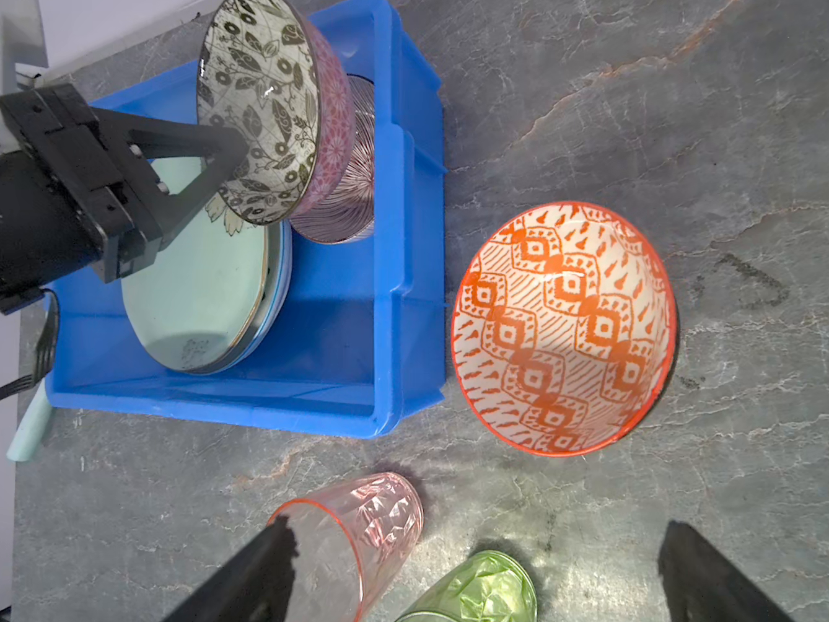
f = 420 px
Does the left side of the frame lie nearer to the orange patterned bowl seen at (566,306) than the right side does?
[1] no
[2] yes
1
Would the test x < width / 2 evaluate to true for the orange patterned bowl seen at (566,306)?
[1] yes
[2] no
2
